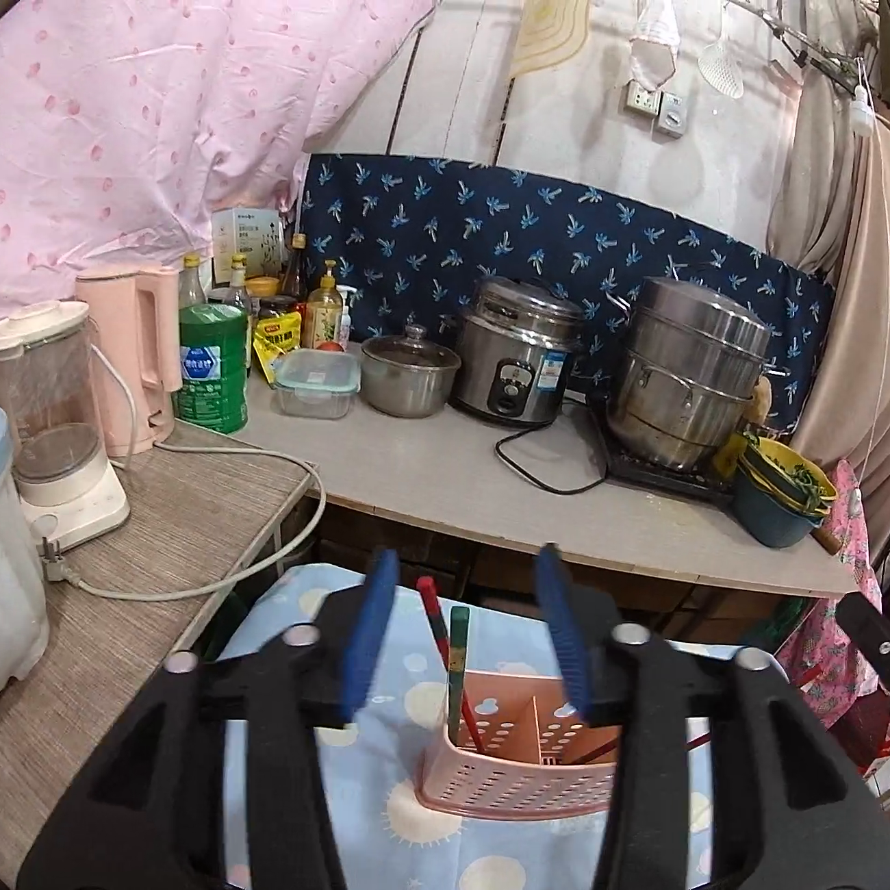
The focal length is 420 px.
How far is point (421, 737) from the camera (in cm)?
30.3
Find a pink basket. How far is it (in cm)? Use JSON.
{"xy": [522, 780], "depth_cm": 19.5}
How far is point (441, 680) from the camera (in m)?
0.362
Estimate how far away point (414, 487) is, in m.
0.585
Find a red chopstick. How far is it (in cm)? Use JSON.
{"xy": [427, 588], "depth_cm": 19.5}
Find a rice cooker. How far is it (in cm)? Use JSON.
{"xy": [518, 344], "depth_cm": 73.1}
